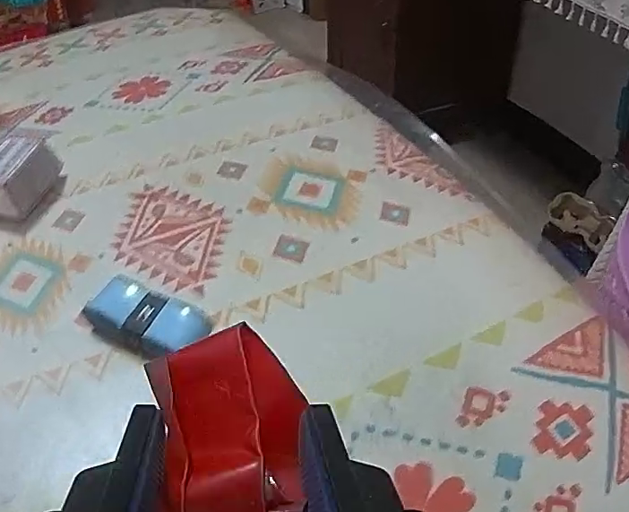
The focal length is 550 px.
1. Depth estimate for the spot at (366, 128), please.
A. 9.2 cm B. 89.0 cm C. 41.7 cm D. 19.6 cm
C.
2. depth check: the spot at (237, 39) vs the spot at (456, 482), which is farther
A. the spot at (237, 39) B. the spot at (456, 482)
A.
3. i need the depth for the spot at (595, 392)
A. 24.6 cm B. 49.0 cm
A.
